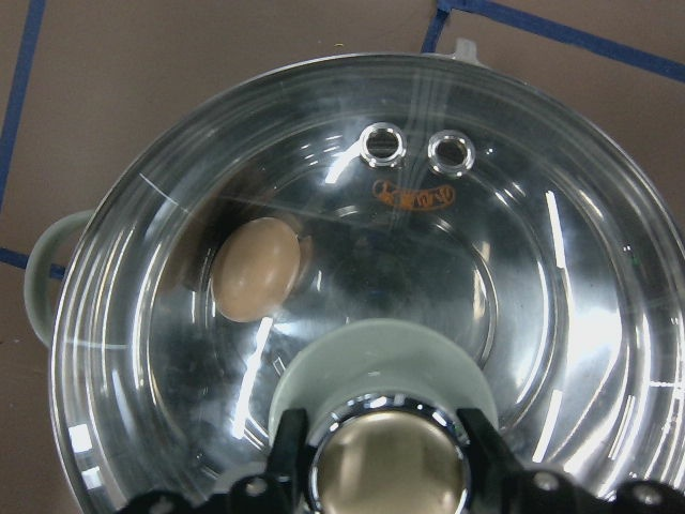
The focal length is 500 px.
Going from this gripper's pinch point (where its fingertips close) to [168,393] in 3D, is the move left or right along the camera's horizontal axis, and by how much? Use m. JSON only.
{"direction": "left", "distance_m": 0.090}

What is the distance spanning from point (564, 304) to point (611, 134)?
135 mm

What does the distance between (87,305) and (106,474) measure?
0.223ft

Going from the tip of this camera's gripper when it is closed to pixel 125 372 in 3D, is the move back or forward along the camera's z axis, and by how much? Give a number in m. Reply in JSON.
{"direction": "forward", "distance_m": 0.044}

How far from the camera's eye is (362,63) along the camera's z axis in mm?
184

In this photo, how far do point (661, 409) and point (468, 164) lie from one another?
0.127m

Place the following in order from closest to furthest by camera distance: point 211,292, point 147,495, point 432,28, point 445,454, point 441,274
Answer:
point 147,495 → point 445,454 → point 211,292 → point 441,274 → point 432,28

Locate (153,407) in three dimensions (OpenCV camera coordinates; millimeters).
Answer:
(-82, 65, 214)

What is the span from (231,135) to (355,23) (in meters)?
0.154

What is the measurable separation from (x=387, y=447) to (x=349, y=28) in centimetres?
26.0

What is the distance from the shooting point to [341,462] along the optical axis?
126 mm

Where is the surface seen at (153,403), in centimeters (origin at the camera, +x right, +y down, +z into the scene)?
(-8.2, 6.3, 21.5)

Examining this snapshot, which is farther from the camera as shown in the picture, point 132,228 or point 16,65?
point 16,65

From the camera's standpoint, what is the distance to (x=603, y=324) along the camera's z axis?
214 mm

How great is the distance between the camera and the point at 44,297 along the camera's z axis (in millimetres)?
213

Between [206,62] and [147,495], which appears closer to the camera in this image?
[147,495]

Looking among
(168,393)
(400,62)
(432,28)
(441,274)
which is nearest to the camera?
(400,62)

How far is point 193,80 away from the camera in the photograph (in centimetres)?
31.2

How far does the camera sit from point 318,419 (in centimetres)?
13.6

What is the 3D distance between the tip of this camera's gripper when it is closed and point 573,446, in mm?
112

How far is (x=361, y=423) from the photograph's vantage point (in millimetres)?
127

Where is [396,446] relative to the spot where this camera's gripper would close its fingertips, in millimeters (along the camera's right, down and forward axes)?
(1, -10, -34)

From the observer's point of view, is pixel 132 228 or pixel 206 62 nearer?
pixel 132 228

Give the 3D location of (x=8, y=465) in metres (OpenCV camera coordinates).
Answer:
(-0.241, 0.149, 0.353)

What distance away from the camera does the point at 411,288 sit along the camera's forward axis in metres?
0.279

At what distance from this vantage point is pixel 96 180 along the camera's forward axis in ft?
1.060

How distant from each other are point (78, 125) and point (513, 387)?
30.8cm
